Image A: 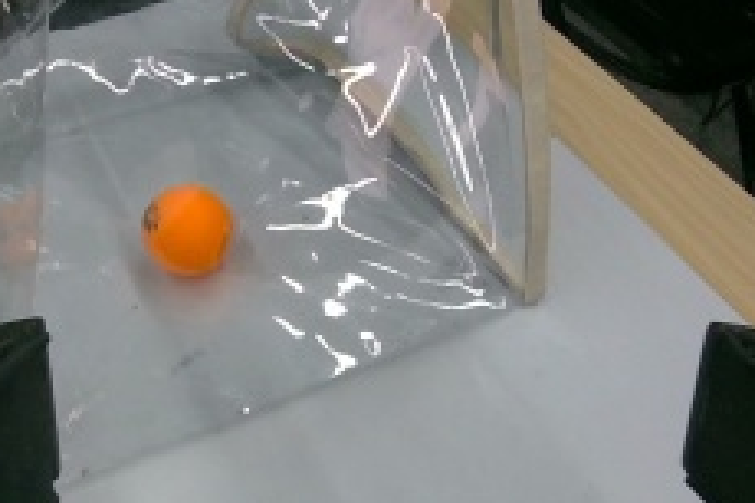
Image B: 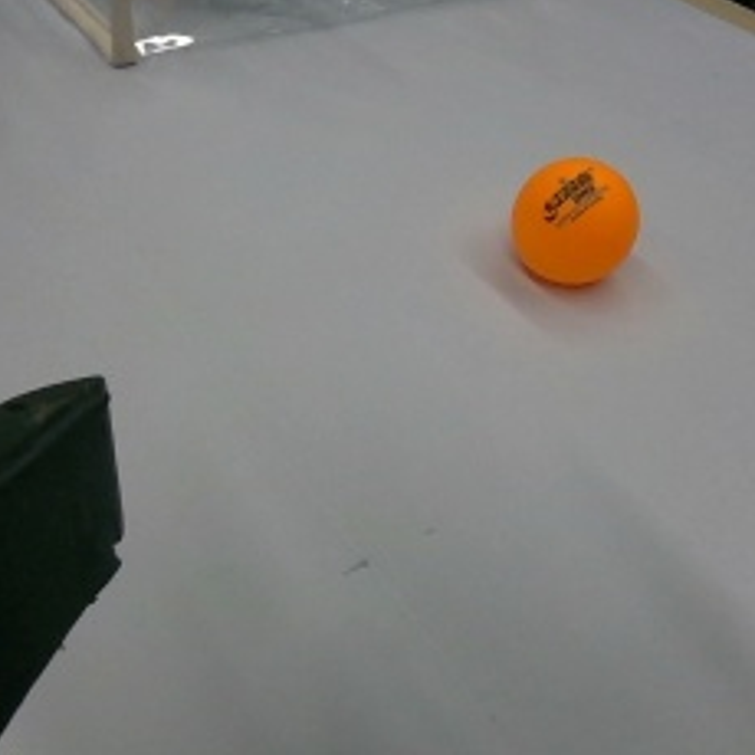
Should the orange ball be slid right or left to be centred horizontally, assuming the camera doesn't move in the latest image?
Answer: left
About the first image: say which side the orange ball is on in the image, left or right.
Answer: left
